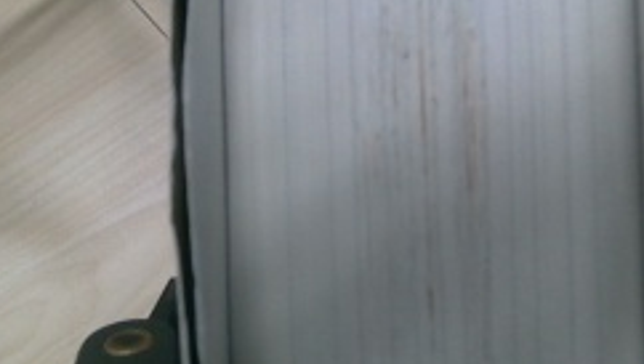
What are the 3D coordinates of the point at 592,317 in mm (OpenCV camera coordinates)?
(27, 14, 57)

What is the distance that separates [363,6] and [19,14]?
27.6 cm

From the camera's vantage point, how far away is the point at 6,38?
28.1 centimetres

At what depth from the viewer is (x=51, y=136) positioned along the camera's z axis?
0.278m

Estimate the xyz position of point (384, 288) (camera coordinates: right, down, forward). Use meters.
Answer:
(0.007, 0.011, 0.060)

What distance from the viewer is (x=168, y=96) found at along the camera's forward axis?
281 mm

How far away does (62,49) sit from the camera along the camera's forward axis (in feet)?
0.924

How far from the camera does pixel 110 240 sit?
0.274 metres

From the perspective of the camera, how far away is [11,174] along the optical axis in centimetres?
27.6

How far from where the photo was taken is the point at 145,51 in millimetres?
282

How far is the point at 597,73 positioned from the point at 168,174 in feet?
0.788

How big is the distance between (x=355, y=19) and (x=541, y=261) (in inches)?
1.22

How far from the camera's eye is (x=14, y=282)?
0.893 feet

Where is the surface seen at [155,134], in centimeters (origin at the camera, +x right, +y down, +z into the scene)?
(-8.0, -2.3, 27.9)

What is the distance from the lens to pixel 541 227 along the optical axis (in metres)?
0.058

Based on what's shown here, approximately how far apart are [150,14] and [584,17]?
0.259 meters

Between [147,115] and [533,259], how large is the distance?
24.9 cm
